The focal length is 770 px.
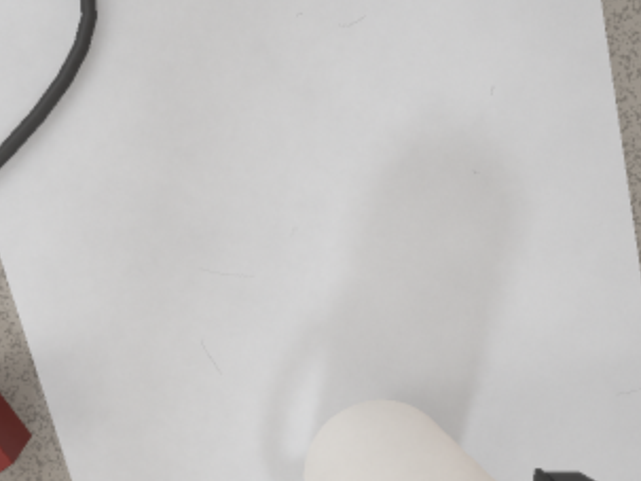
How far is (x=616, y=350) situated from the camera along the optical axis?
349 millimetres

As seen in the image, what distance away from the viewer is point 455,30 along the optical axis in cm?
32.8

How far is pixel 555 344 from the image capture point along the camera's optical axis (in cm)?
34.4

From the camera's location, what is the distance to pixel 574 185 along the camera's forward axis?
34.1 centimetres

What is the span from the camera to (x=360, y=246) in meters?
0.327

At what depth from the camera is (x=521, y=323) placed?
34.1 centimetres

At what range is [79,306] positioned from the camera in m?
0.310

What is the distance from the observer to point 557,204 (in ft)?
1.115

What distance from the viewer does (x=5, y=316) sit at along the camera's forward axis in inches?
12.10

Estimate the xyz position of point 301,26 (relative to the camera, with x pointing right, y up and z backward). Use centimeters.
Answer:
(-0.8, 8.4, -31.8)
